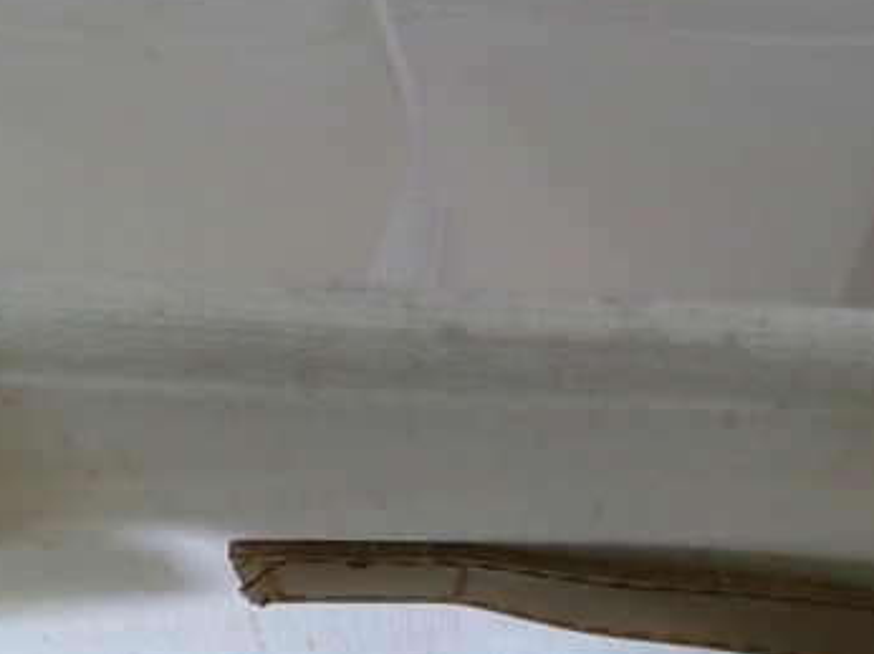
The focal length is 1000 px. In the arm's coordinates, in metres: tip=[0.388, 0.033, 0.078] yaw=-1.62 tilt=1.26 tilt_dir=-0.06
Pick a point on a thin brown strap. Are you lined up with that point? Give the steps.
Thin brown strap: at (620, 594)
Where the gripper would land, going straight down: (459, 578)
Error right in the image ≈ 0.015 m
Error up in the image ≈ 0.000 m
Image right, in the arm's axes = (cos(yaw), sin(yaw)) = (cos(-1.62), sin(-1.62)) = (-0.049, -0.999)
Image up, in the arm's axes = (-sin(yaw), cos(yaw)) = (0.999, -0.049)
Move = error right × image right + error up × image up = 0.015 × (-0.049, -0.999) + 0.000 × (0.999, -0.049) = (-0.001, -0.015) m
New position = tip + move = (0.388, 0.033) + (-0.001, -0.015) = (0.387, 0.018) m
Length of the move = √((-0.001)² + (-0.015)²) = 0.015 m
Lined up (within 0.02 m)? 0.015 < 0.02, so yes
